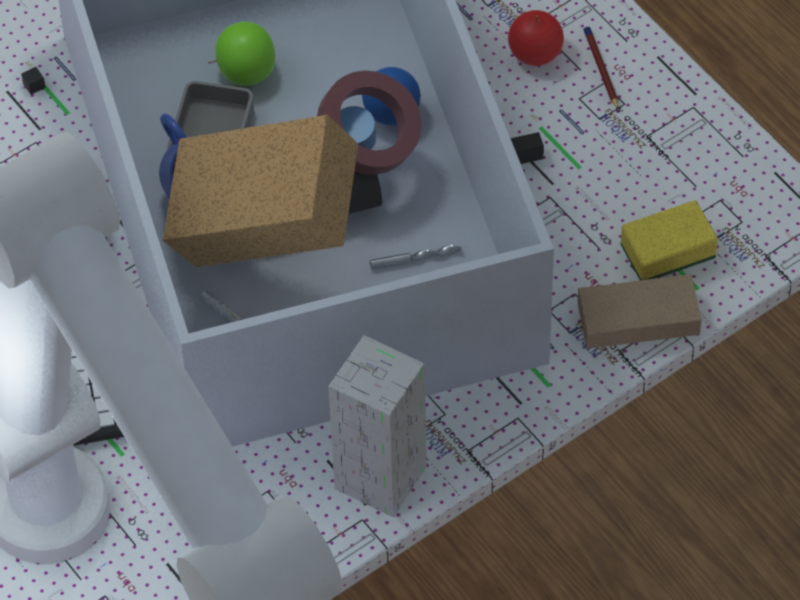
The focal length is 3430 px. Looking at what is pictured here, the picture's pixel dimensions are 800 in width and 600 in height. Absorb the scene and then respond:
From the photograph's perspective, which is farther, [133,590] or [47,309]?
[133,590]

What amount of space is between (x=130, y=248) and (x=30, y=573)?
42.1 centimetres

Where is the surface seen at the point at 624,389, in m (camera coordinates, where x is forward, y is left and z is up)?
(3.726, -0.244, -0.097)

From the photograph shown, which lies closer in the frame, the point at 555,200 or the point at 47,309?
the point at 47,309

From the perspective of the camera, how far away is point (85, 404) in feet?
11.351

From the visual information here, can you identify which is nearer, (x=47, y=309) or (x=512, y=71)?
(x=47, y=309)

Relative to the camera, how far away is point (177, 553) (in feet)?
11.876

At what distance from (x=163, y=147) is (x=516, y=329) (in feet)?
1.664

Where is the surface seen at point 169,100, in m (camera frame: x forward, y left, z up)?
(3.951, 0.265, 0.230)

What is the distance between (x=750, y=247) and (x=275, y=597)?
41.36 inches

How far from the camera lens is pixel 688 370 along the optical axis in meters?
4.698

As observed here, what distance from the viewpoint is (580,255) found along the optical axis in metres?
3.825

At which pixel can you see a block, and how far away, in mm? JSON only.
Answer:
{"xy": [528, 147], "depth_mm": 3877}

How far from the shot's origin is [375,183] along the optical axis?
150.28 inches

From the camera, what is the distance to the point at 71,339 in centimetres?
300.5

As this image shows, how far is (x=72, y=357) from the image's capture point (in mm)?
3743

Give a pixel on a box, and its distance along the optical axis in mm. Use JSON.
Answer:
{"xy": [378, 425], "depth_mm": 3499}

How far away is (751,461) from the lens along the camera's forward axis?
4615mm

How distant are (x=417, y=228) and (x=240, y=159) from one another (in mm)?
271
